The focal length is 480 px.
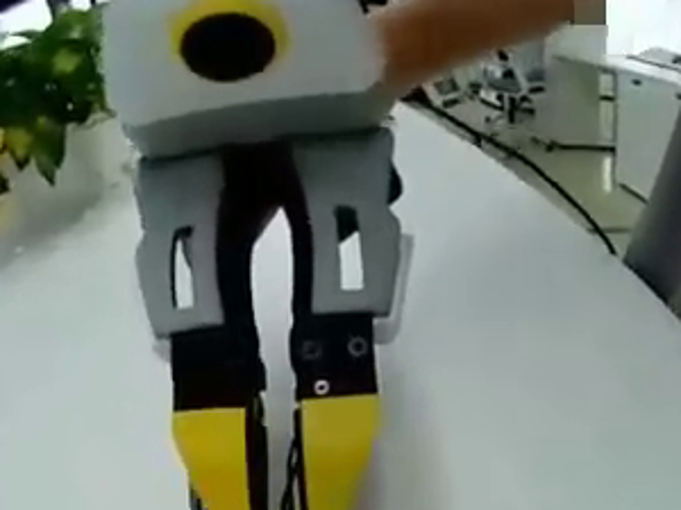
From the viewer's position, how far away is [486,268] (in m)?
0.311

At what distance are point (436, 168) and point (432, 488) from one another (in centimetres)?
39.9

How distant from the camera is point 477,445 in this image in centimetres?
18.2

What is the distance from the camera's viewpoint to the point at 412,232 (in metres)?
0.369

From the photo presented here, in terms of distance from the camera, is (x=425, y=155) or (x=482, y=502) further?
(x=425, y=155)

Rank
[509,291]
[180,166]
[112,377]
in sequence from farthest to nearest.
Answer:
[509,291] → [112,377] → [180,166]

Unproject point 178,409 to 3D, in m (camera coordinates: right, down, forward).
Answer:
(-0.043, 0.040, 0.116)

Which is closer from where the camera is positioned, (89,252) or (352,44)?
(352,44)

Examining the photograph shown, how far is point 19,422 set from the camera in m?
0.225

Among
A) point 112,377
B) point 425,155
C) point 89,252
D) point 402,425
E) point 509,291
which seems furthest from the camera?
point 425,155

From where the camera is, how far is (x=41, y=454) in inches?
7.88

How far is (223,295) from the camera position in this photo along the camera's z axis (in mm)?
131

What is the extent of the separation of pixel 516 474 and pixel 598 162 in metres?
3.585

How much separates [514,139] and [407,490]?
3722 mm

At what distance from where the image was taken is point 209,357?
0.399 ft

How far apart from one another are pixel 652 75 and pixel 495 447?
116.04 inches

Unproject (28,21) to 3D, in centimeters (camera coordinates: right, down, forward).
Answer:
(-329.6, -293.4, 412.4)

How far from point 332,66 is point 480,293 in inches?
7.70

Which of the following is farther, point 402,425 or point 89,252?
point 89,252

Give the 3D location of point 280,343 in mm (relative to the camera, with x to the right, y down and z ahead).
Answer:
(-33, 49, 262)

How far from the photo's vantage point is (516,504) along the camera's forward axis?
153 millimetres

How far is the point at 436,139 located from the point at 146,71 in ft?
1.828

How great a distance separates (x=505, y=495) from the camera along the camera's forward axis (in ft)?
0.517
